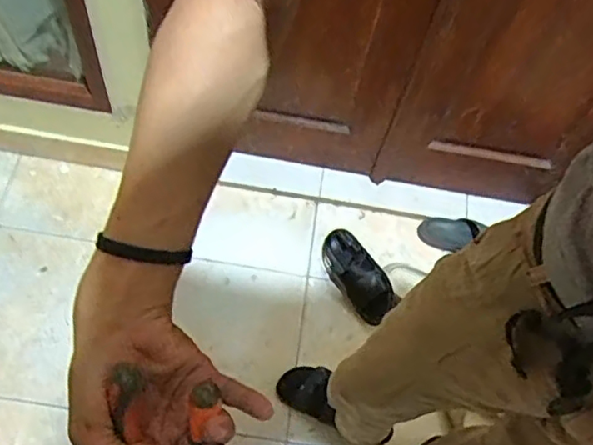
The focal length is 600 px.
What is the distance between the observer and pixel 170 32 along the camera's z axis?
36.9cm

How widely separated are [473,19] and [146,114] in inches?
39.55

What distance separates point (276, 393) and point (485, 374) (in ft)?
2.664

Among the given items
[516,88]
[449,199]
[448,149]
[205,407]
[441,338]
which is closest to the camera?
[205,407]

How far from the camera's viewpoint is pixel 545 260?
53.0 centimetres

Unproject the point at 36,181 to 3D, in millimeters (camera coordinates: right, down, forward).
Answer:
(-713, -113, 1637)

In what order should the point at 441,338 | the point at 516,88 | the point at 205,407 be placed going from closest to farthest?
the point at 205,407
the point at 441,338
the point at 516,88

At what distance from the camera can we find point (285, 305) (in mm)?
1518

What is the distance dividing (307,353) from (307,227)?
35.2 cm

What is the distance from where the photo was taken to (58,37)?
137.6cm

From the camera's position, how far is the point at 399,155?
1.614 meters

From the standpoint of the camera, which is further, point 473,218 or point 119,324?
point 473,218

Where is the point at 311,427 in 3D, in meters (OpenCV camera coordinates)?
(0.035, 0.467, 1.377)

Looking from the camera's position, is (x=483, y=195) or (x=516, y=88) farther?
(x=483, y=195)

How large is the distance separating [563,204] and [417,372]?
29.7cm

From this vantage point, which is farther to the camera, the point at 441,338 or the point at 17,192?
the point at 17,192

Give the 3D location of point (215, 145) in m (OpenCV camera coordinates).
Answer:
(-0.054, -0.051, 0.400)

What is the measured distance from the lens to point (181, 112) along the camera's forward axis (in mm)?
379

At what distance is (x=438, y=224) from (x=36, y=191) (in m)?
1.102

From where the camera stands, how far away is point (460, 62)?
127.8 centimetres

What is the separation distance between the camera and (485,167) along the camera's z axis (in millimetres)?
1585

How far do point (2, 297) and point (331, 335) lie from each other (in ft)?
2.638

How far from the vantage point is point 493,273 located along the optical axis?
1.905 feet
